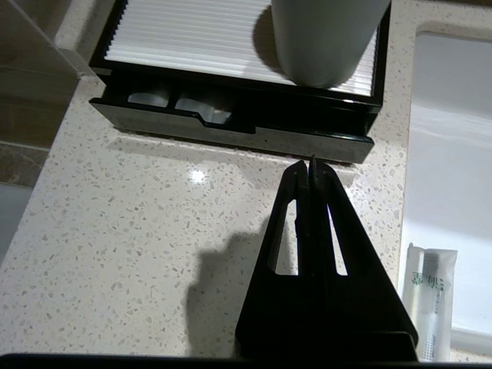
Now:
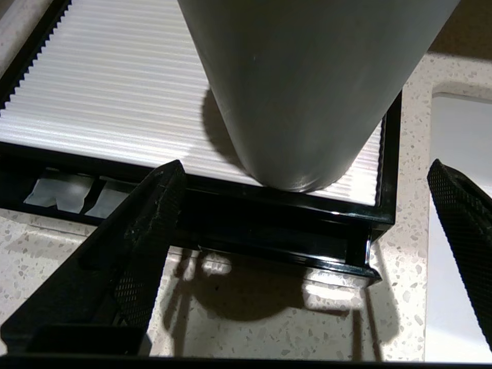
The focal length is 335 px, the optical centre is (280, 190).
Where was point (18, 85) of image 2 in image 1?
[121, 18]
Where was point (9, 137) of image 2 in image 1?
[121, 58]
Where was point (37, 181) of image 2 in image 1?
[133, 94]
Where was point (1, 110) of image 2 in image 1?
[111, 41]
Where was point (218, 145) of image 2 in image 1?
[266, 60]
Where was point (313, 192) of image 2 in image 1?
[329, 89]
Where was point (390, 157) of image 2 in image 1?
[381, 67]
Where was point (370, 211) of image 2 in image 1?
[367, 100]
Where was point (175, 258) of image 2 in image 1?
[229, 151]
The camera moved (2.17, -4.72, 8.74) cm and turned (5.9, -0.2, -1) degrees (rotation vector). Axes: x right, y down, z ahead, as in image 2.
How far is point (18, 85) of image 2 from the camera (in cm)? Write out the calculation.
Same point in image 1: (121, 18)
Lens distortion: small
With the camera's turn undone = (121, 18) rotated by (-5.9, 0.2, 1) degrees = (132, 57)
Parallax in x = 132 − 18 = 114 px
Pixels from centre = 132 − 280 = -148 px
Depth = (focal length × move right − pixels from centre × move ahead) ÷ parallax = (335 × 2.17 − (-148) × 8.74) ÷ 114 = (726.95 − (-1293.52)) ÷ 114 = 2020.47 ÷ 114 = 17.7 cm
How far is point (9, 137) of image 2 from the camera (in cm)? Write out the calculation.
Same point in image 1: (121, 58)
Lens distortion: small
With the camera's turn undone = (121, 58) rotated by (-5.9, 0.2, 1) degrees = (130, 94)
Parallax in x = 130 − 9 = 121 px
Pixels from centre = 130 − 280 = -150 px
Depth = (focal length × move right − pixels from centre × move ahead) ÷ parallax = (335 × 2.17 − (-150) × 8.74) ÷ 121 = (726.95 − (-1311)) ÷ 121 = 2037.95 ÷ 121 = 16.8 cm
